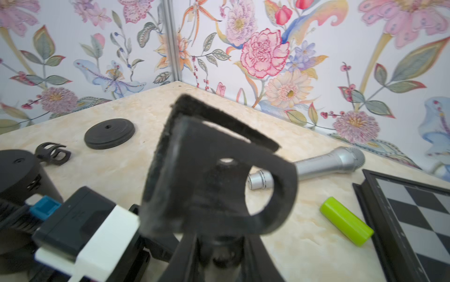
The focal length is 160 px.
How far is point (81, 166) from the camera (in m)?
0.33
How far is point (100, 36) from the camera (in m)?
0.54
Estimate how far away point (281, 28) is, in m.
0.42
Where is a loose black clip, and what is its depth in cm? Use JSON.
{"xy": [53, 154], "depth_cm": 33.9}
